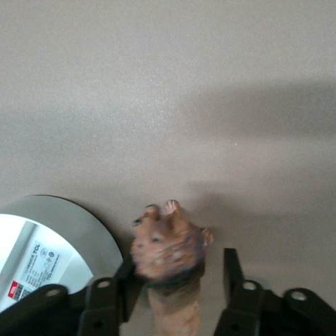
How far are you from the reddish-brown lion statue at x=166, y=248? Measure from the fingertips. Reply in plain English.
Straight-line range from the fingertips to the reddish-brown lion statue at x=166, y=248: 55 millimetres.

